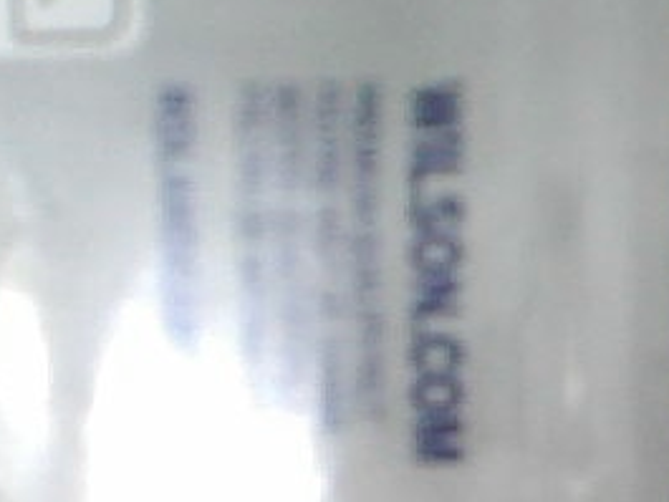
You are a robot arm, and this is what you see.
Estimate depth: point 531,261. 2.6 inches
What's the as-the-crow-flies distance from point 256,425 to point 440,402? 0.4 inches
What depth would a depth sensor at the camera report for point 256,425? 2.6 inches
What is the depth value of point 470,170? 2.8 inches
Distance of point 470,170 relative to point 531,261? 0.3 inches
